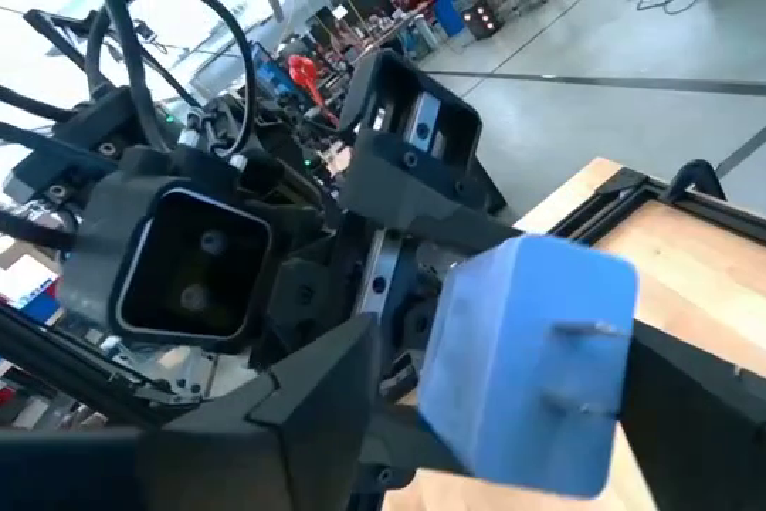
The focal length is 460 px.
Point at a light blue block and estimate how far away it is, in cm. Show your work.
Position in the image: (519, 392)
Opposite edges: (503, 483), (549, 237)
Span in the image = √((549 − 503)² + (483 − 237)²) = 250 px
Physical span ≈ 4.5 cm
Distance = focal length × physical span ÷ span in the image = 460 × 4.5 ÷ 250 = 8.3 cm
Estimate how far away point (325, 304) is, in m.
0.164
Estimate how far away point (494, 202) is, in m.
2.731
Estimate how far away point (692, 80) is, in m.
2.533
